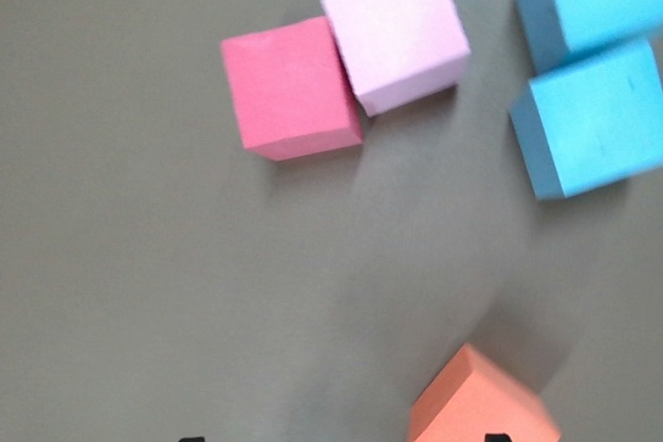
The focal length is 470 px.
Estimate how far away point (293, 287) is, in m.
0.322
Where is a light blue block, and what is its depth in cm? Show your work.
Position in the image: (591, 122)
Edge pixels: (575, 65), (613, 182)
Span in pixels = sqrt((613 - 575)**2 + (182 - 65)**2) = 123 px
True span ~ 6.2 cm
Distance = focal length * true span / span in pixels = 470 * 6.2 / 123 = 23.7 cm
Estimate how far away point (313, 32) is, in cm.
24.6
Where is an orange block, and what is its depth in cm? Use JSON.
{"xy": [473, 399], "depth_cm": 26.2}
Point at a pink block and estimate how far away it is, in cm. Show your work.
Position in the image: (294, 104)
Edge pixels: (234, 105), (345, 79)
Span in pixels = sqrt((345 - 234)**2 + (105 - 79)**2) = 114 px
True span ~ 6.1 cm
Distance = focal length * true span / span in pixels = 470 * 6.1 / 114 = 25.1 cm
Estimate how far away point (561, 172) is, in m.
0.242
